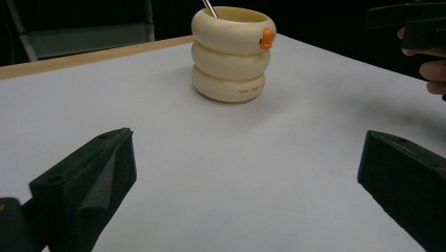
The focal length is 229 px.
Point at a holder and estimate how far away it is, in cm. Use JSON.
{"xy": [230, 52], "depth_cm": 24.8}
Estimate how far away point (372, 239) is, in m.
0.168
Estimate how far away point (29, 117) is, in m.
0.235
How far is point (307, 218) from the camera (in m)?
0.176
